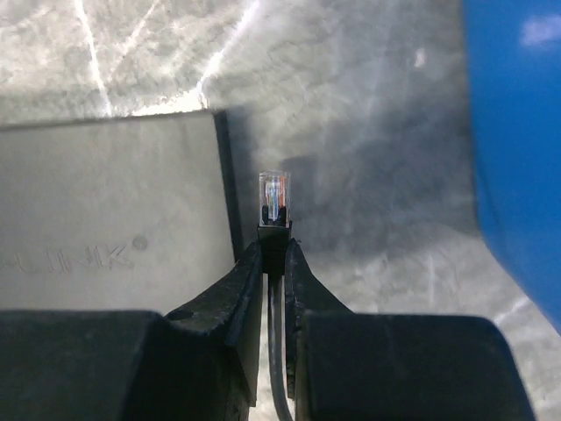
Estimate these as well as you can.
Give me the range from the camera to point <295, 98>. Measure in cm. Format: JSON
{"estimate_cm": 13.8}
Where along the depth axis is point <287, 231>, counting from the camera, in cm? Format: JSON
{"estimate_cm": 13.4}
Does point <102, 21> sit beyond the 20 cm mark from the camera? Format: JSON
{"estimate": false}
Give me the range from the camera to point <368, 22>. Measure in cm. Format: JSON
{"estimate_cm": 12.9}
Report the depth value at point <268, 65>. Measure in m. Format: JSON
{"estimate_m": 0.133}
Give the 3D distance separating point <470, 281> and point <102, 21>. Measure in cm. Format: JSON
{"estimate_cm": 19.4}
